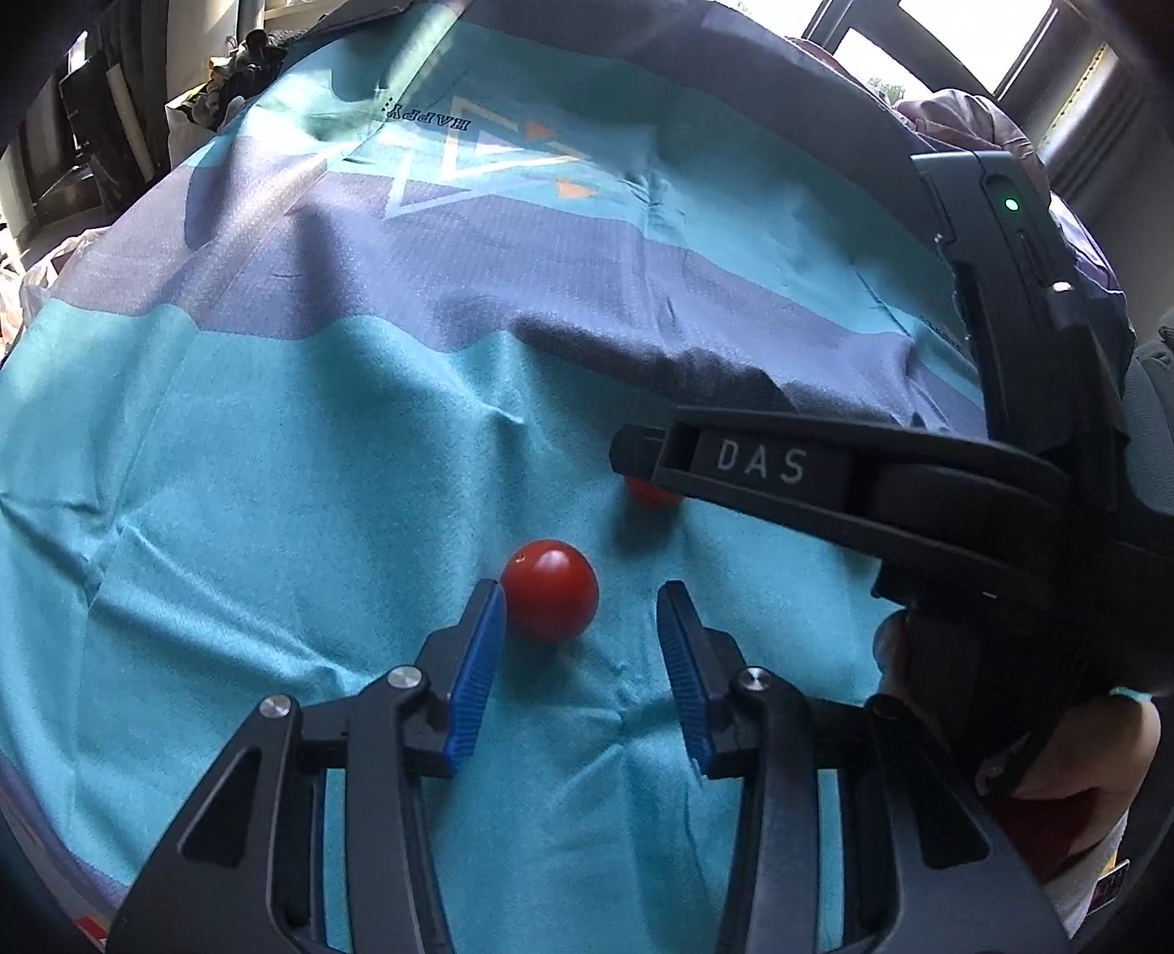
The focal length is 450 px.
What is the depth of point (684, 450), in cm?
9.2
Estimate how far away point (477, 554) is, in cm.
12.2
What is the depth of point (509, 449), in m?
0.145
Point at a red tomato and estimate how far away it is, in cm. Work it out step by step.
Location: (548, 581)
Opposite edges: (540, 539), (561, 641)
Apparent size = √((561 - 540)² + (641 - 539)²) = 104 px
Real size ≈ 3.2 cm
Depth = focal length × real size / apparent size = 450 × 3.2 / 104 = 13.8 cm
